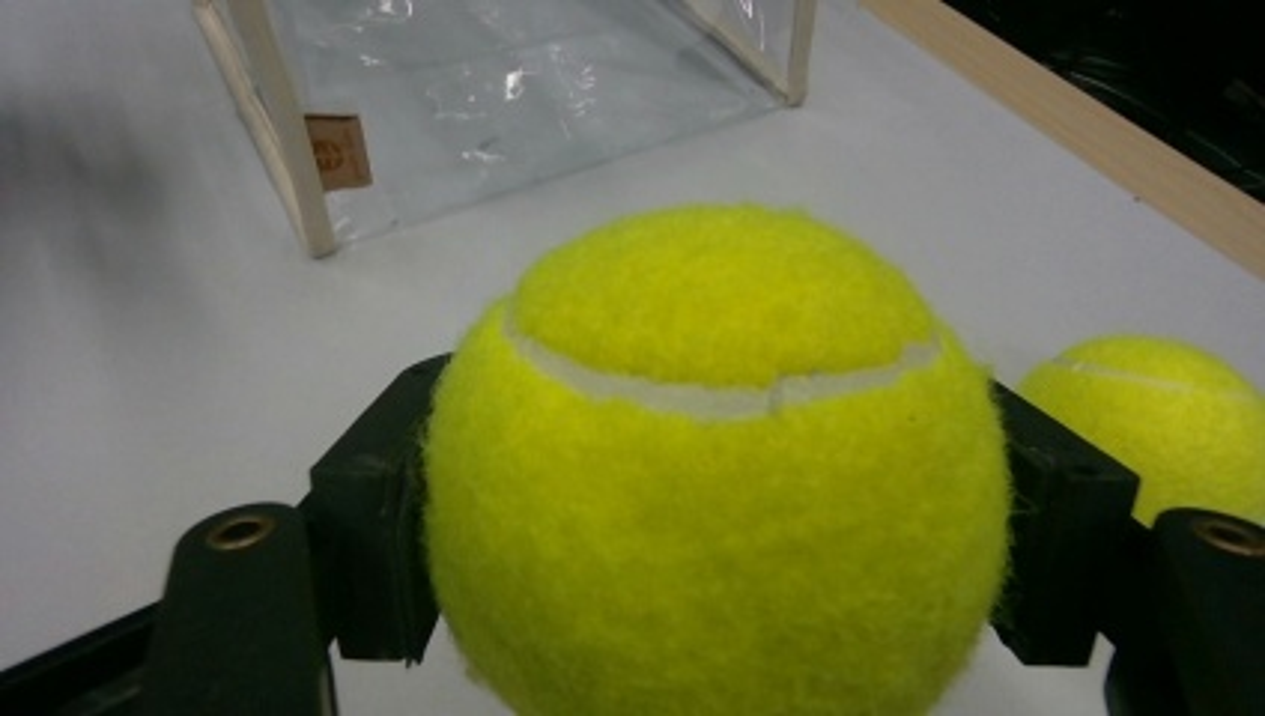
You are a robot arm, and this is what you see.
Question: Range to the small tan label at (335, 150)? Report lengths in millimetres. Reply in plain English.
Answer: From where the picture was taken, the small tan label at (335, 150) is about 226 millimetres away.

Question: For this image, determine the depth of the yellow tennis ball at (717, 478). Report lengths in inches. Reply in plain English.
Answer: The estimated depth of the yellow tennis ball at (717, 478) from the camera is 2.1 inches.

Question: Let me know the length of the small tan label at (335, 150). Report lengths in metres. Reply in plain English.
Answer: Physically, the small tan label at (335, 150) is about 0.026 metres in length.

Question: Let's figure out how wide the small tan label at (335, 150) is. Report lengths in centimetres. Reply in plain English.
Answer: To fit around the small tan label at (335, 150), the fingers should spread 1.7 centimetres.

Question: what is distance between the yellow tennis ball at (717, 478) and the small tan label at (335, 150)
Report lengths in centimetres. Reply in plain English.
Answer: The yellow tennis ball at (717, 478) and the small tan label at (335, 150) are 22.1 centimetres apart.

